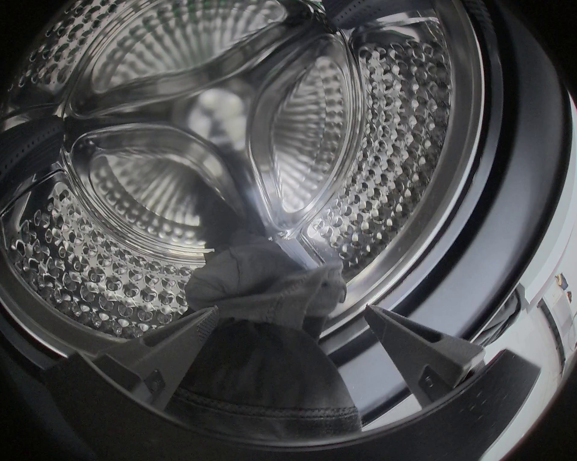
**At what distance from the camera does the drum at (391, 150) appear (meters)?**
0.211m.

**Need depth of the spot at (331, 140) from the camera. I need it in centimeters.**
29.6cm.

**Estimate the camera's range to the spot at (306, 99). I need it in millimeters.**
219mm.

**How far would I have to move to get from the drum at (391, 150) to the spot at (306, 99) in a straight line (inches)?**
6.6in.

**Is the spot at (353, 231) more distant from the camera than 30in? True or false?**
False.

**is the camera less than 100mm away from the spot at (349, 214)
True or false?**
False.

